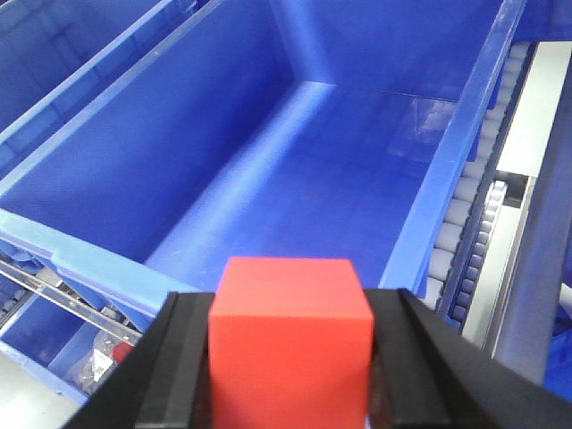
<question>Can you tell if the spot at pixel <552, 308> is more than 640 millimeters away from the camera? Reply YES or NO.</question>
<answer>NO</answer>
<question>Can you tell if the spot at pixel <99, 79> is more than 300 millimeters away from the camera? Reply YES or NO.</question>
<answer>YES</answer>
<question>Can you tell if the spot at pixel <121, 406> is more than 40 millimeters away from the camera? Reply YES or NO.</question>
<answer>YES</answer>
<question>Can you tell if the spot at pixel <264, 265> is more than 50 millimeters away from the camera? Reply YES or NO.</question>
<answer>YES</answer>
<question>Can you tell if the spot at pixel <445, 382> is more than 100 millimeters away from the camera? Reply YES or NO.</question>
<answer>NO</answer>
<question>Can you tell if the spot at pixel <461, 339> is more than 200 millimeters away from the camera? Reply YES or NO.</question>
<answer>NO</answer>
